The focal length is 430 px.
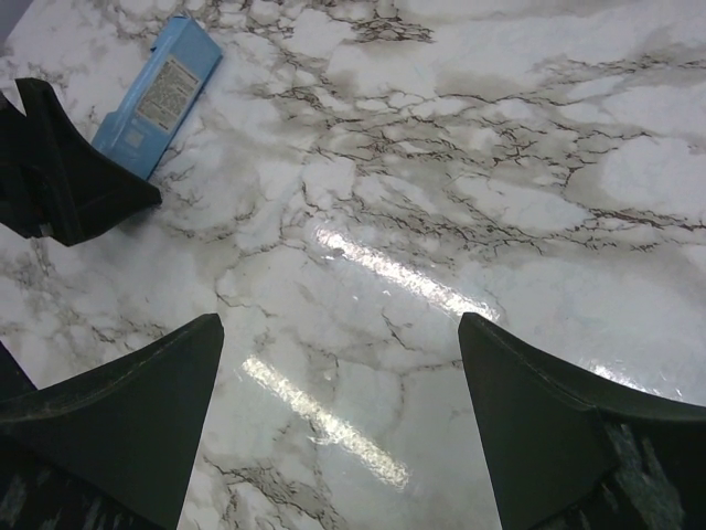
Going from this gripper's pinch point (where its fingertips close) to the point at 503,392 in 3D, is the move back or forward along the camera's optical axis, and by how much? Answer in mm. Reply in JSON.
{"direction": "back", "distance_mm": 44}

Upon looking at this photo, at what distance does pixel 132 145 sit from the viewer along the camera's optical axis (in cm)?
34.7

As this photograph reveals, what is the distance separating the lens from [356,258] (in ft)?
0.894

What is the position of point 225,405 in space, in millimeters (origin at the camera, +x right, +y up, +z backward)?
(-84, -89, -277)

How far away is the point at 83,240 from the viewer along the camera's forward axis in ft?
0.938

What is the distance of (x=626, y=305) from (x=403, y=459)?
0.451 ft

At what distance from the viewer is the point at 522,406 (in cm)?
9.3

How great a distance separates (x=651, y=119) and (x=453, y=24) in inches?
5.64

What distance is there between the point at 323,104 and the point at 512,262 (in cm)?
18.0

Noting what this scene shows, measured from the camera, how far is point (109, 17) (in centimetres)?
46.5

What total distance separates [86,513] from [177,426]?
0.036 m

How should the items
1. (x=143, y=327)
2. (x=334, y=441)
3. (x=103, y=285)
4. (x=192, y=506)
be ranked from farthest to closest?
(x=103, y=285) > (x=143, y=327) > (x=192, y=506) > (x=334, y=441)

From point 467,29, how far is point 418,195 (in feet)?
0.411

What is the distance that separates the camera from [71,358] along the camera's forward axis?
0.339 metres

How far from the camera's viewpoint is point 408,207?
27.0cm

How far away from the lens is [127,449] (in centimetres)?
8.9

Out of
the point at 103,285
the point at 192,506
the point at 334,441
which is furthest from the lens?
the point at 103,285

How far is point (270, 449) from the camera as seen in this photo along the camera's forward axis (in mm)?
257

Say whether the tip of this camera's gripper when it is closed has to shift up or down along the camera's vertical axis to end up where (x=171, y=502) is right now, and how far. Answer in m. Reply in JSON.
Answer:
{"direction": "down", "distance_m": 0.040}

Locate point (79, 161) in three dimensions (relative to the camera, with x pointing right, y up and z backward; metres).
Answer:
(-0.180, 0.069, -0.280)

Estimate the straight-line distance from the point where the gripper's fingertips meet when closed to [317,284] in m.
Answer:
0.130

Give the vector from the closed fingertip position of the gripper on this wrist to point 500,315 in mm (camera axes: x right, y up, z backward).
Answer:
(83, -6, -83)

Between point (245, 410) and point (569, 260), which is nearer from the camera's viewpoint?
point (569, 260)

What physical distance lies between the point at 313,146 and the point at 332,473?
214 mm

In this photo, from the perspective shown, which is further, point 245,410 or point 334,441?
point 245,410

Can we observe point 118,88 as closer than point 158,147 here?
No

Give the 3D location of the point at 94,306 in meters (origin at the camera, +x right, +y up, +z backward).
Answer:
(-0.211, -0.031, -0.347)
